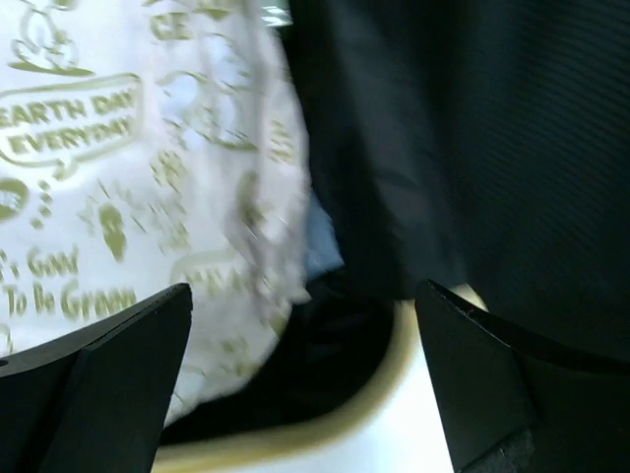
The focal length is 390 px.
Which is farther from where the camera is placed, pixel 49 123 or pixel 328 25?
pixel 328 25

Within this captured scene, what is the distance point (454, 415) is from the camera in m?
0.108

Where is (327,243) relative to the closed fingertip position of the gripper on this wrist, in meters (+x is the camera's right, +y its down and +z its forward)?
(0.012, -0.016, 0.104)

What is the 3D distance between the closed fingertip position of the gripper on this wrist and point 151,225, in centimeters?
9.5

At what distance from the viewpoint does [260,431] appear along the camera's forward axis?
252mm

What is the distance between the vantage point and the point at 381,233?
0.228 meters

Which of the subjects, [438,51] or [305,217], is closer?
[438,51]

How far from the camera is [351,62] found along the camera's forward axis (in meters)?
0.214

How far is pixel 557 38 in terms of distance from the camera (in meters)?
0.172

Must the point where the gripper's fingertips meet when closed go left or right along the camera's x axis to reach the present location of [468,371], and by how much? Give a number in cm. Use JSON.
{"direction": "right", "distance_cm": 4.4}

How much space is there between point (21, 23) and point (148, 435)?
0.192 m

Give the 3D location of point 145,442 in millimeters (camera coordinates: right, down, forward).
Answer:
(-48, 57, 108)

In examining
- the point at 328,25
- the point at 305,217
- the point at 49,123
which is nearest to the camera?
the point at 49,123

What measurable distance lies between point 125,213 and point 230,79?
0.294 ft

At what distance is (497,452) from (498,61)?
18.1 cm

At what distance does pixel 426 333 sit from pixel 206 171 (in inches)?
5.35

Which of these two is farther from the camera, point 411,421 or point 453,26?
point 411,421

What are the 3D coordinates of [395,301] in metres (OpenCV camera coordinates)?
(0.046, 0.036, 0.230)

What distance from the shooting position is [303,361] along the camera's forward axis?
309 mm

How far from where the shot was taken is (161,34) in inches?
7.80

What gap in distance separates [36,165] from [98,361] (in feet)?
0.472

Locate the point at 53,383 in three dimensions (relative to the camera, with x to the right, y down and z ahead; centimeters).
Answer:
(-4.9, 2.7, 7.2)

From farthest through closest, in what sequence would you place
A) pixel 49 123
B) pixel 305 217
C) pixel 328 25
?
pixel 305 217 > pixel 328 25 > pixel 49 123

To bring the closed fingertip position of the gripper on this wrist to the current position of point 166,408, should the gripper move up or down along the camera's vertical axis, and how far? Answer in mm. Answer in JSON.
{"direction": "down", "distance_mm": 35}

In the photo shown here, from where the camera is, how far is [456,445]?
10.7 centimetres

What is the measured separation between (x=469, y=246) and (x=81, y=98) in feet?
0.702

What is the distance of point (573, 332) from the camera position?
0.615 feet
